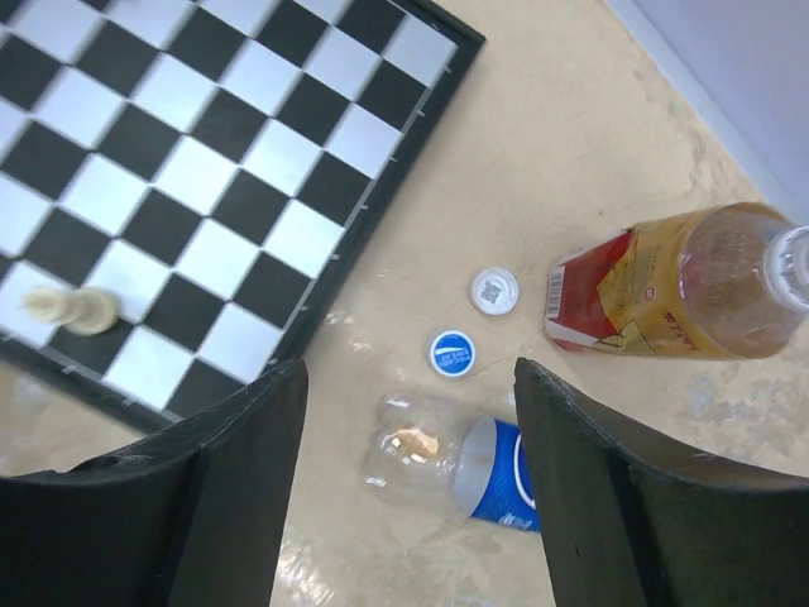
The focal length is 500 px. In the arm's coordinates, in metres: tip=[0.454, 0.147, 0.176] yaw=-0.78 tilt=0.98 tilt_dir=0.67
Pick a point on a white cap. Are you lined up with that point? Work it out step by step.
White cap: at (496, 290)
Going straight down, the gripper lands at: (365, 363)
Error right in the image ≈ 0.084 m
Error up in the image ≈ 0.048 m
Image right, in the arm's axes = (cos(yaw), sin(yaw)) = (cos(-0.78), sin(-0.78)) = (0.711, -0.703)
Image up, in the arm's axes = (-sin(yaw), cos(yaw)) = (0.703, 0.711)
Move = error right · image right + error up · image up = 0.084 · (0.711, -0.703) + 0.048 · (0.703, 0.711) = (0.093, -0.025) m
Target = tip + move = (0.454, 0.147) + (0.093, -0.025) = (0.547, 0.122) m
Distance to move = √(0.093² + (-0.025)²) = 0.096 m
Lined up (within 0.02 m)? 0.096 ≥ 0.02, so no
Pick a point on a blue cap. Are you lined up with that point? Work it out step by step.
Blue cap: at (453, 348)
Going straight down, the gripper lands at: (365, 363)
Error right in the image ≈ 0.052 m
Error up in the image ≈ 0.010 m
Image right, in the arm's axes = (cos(yaw), sin(yaw)) = (cos(-0.78), sin(-0.78)) = (0.711, -0.703)
Image up, in the arm's axes = (-sin(yaw), cos(yaw)) = (0.703, 0.711)
Move = error right · image right + error up · image up = 0.052 · (0.711, -0.703) + 0.010 · (0.703, 0.711) = (0.044, -0.029) m
Target = tip + move = (0.454, 0.147) + (0.044, -0.029) = (0.498, 0.118) m
Distance to move = √(0.044² + (-0.029)²) = 0.053 m
Lined up (within 0.02 m)? 0.053 ≥ 0.02, so no
